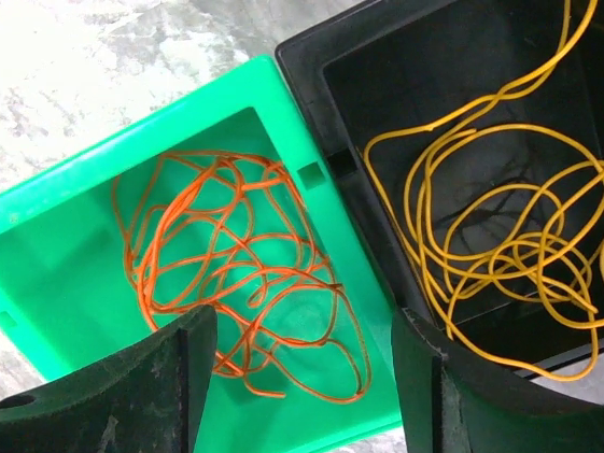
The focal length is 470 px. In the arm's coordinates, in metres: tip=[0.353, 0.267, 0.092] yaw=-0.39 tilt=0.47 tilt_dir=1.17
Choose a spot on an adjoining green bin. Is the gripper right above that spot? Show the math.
Adjoining green bin: at (29, 250)
Where the gripper would land: (309, 235)
Offset right in the picture: about -0.097 m
Offset up in the picture: about 0.013 m (measured in the arm's xy plane; from this camera angle, the point appears below the landing spot)
Picture right, in the arm's axes = (cos(yaw), sin(yaw)) = (cos(-0.39), sin(-0.39)) = (0.925, -0.380)
Picture up, in the arm's axes = (-sin(yaw), cos(yaw)) = (0.380, 0.925)
Move = offset right * picture right + offset up * picture up = -0.097 * (0.925, -0.380) + 0.013 * (0.380, 0.925) = (-0.085, 0.049) m
New position = tip + move = (0.353, 0.267) + (-0.085, 0.049) = (0.268, 0.316) m
Length of the move = sqrt((-0.085)^2 + 0.049^2) = 0.098 m
Lined up (within 0.02 m)? 0.098 >= 0.02, so no
